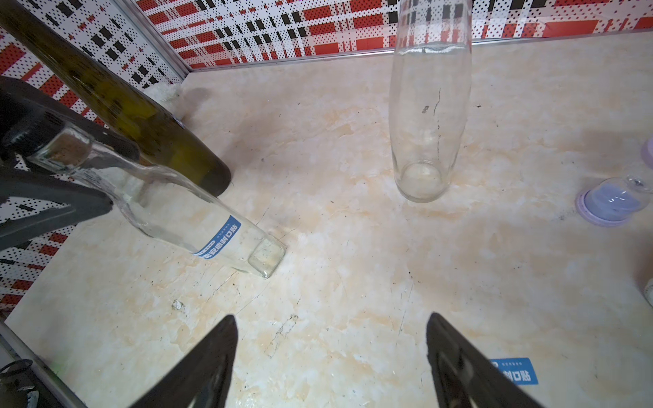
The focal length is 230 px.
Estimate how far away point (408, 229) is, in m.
0.315
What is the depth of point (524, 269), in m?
0.258
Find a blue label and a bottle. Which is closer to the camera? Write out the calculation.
Blue label: at (225, 234), depth ≈ 24.5 cm
Bottle: at (130, 112), depth ≈ 30.3 cm
Depths: 24.5 < 30.3
Closer: blue label
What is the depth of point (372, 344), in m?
0.269
